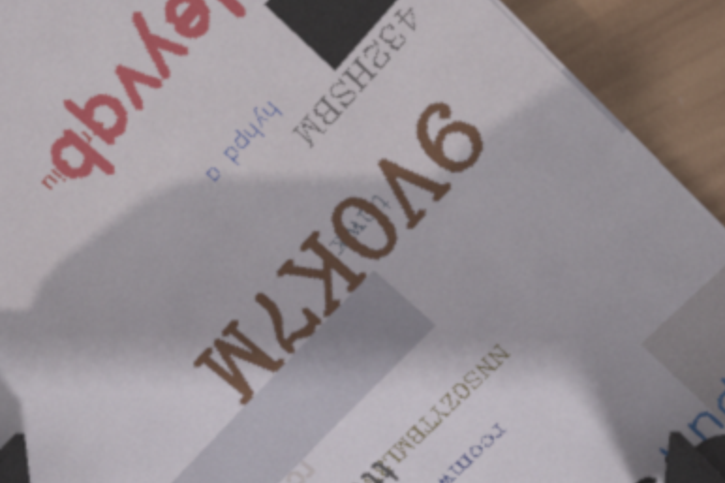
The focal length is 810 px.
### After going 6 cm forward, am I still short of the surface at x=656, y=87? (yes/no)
no

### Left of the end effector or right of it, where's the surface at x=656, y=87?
From what I can see, right.

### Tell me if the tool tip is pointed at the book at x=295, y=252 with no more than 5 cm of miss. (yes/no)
yes

